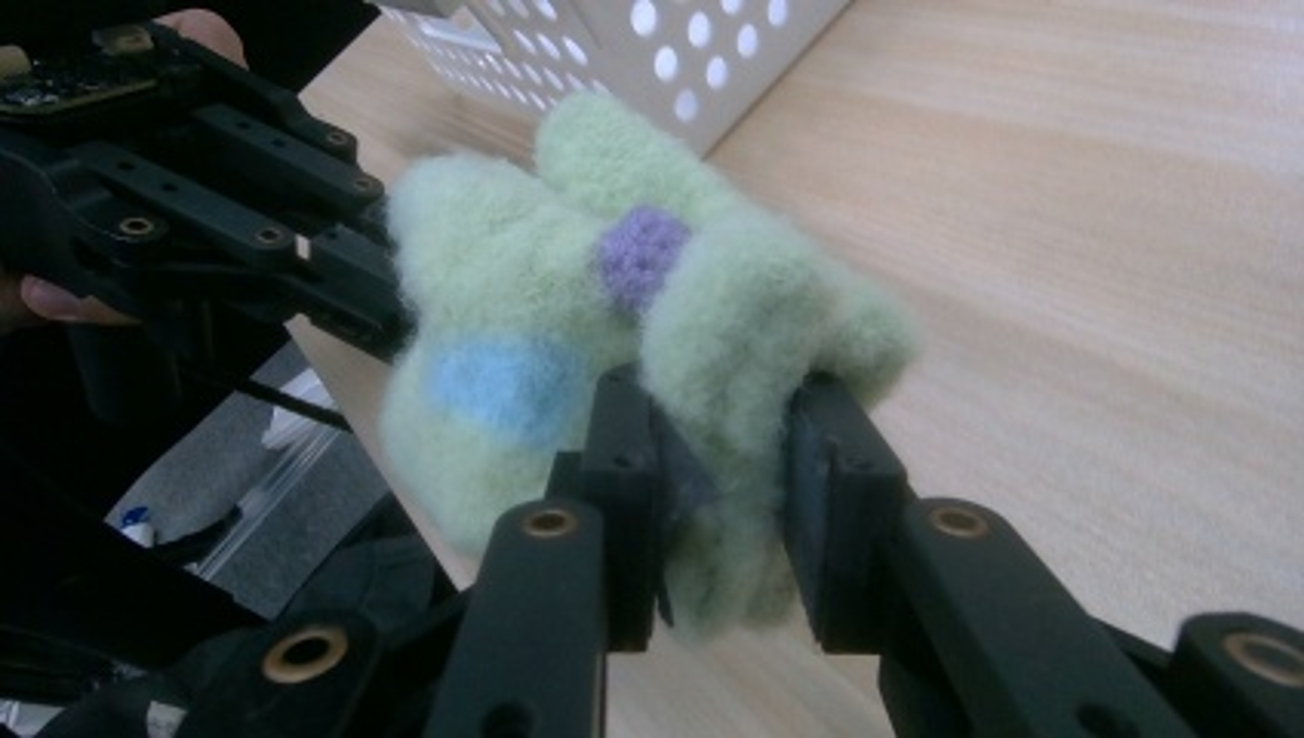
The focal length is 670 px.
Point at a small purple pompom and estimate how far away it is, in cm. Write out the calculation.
Position in the image: (641, 247)
Edge pixels: (612, 300), (659, 210)
Span in pixels = √((659 − 612)² + (300 − 210)²) = 102 px
Real span ≈ 1.5 cm
Depth = focal length × real span / span in pixels = 670 × 1.5 / 102 = 9.9 cm
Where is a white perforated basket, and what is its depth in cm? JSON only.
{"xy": [687, 56], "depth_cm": 20.1}
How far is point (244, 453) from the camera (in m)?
1.50
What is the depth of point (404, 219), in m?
0.13
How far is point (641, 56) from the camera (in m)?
0.19
